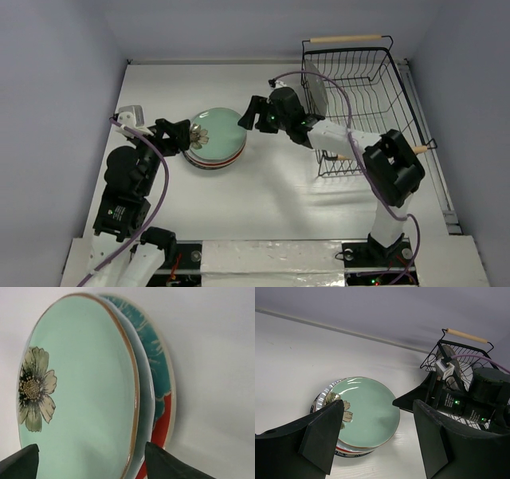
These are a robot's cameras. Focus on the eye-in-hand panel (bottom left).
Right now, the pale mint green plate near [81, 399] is 6.6 cm from the gripper tips.
